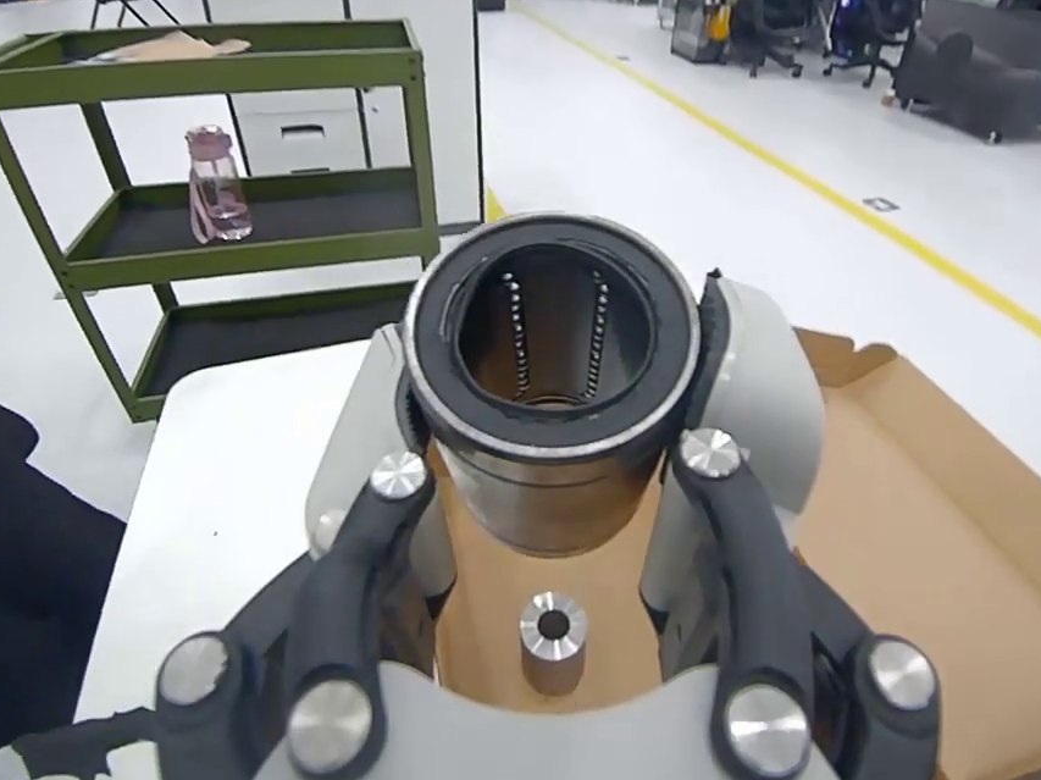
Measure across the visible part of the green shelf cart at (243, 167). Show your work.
Real size: about 67.2 cm
Edge pixels: (39, 246), (424, 99)
Size in pixels = sqrt((424 - 39)^2 + (246 - 99)^2) = 412 px
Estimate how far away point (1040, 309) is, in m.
1.577
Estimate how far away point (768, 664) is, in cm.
6.2
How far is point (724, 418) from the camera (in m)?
0.097
